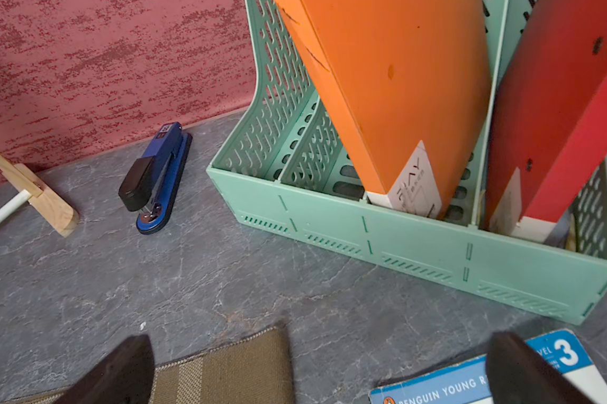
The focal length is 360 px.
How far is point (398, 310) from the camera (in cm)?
31.1
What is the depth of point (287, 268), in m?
0.363
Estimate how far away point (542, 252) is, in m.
0.222
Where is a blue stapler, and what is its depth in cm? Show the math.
Position in the image: (149, 187)
Endpoints: (137, 227), (168, 123)
Apparent size = √((168 − 137)² + (227 − 123)²) = 109 px
Real size ≈ 13.6 cm
Distance = focal length × real size / apparent size = 360 × 13.6 / 109 = 44.9 cm
